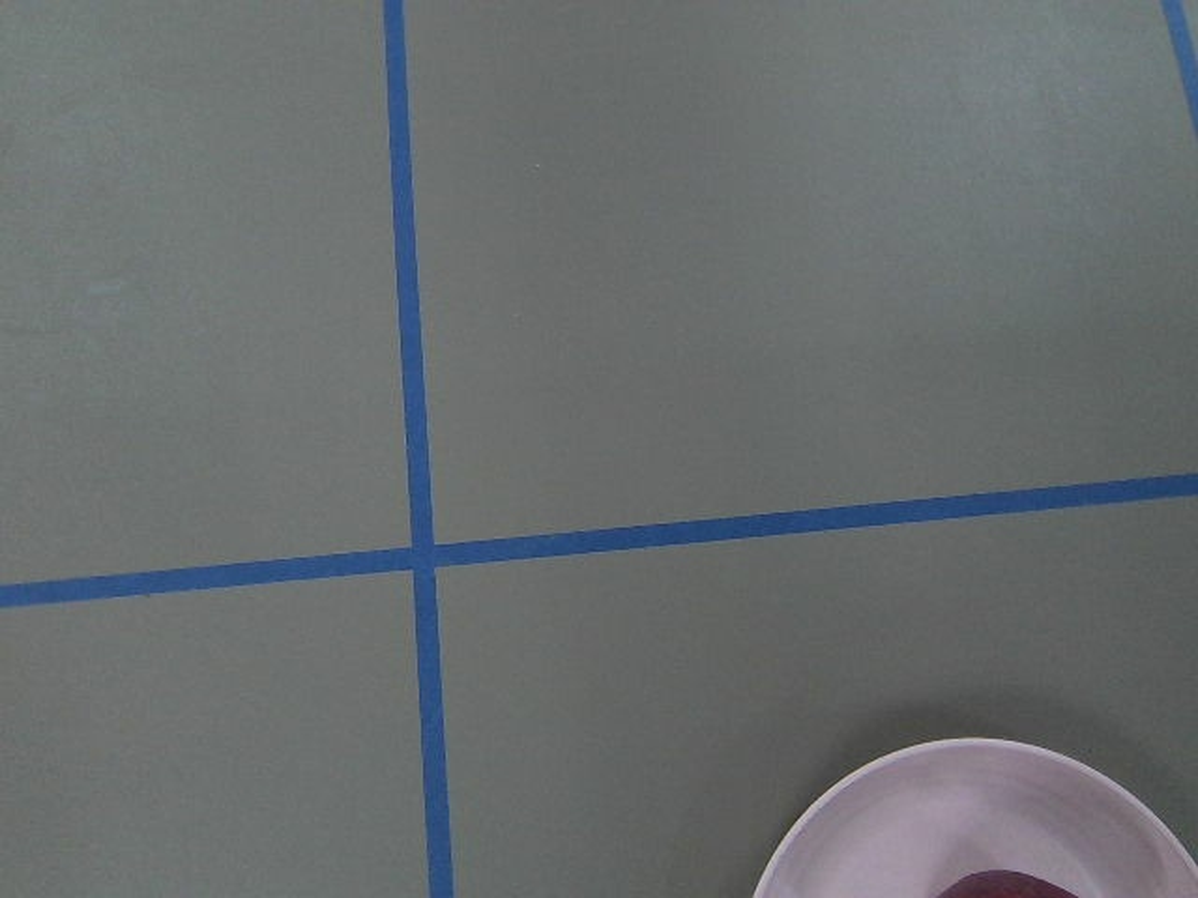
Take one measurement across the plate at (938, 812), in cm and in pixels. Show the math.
True span: about 14.7 cm
Opposite edges: (800, 818), (1157, 818)
Span in the image = 1157 - 800 = 357 px
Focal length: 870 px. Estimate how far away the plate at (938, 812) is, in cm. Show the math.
Distance = focal length * true span / span in the image = 870 * 14.7 / 357 = 35.8 cm
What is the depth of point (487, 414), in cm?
40.9
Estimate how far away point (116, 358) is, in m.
0.415
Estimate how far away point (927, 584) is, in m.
0.394
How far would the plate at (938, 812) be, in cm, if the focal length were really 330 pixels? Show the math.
Distance = focal length * true span / span in the image = 330 * 14.7 / 357 = 13.6 cm
